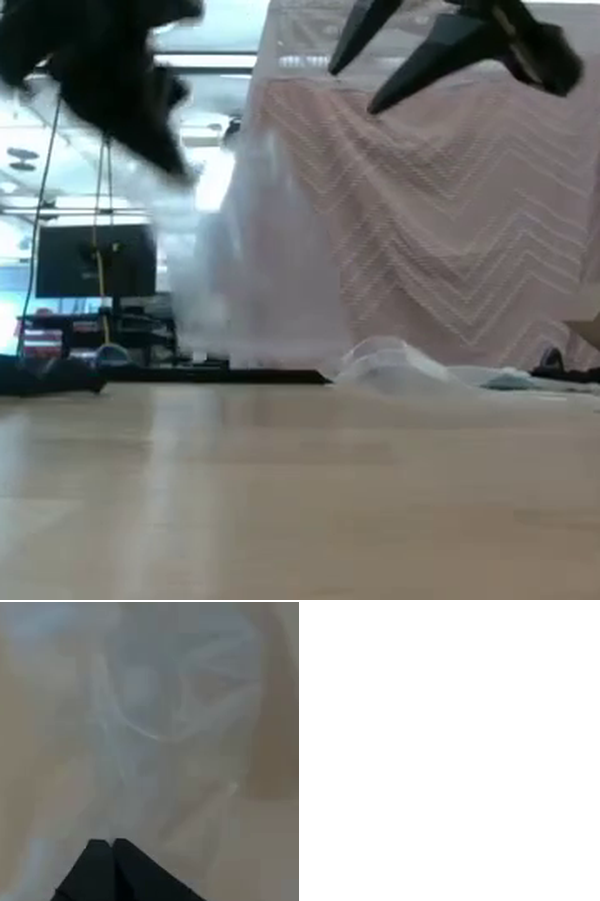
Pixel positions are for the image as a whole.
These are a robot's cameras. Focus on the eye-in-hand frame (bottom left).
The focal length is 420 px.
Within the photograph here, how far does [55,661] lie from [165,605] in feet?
0.288

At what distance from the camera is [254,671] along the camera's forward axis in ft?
0.935

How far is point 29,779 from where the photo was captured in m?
0.278

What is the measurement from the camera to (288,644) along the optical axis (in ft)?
0.946

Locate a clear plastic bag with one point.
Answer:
(159, 705)

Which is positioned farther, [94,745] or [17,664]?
[17,664]

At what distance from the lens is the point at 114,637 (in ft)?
1.009

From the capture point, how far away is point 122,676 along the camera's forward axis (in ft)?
0.970

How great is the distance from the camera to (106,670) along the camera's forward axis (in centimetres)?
29.9

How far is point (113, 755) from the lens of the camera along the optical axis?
277mm

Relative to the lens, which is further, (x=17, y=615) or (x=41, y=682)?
(x=17, y=615)

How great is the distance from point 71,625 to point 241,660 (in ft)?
0.415

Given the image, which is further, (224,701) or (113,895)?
(224,701)

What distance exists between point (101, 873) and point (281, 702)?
0.220 metres

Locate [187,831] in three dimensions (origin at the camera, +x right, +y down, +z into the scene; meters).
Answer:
(0.022, 0.048, 0.255)

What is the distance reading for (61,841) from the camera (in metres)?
0.261

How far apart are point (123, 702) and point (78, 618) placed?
3.21 inches

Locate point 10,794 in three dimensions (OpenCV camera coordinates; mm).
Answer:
(-96, 30, 276)
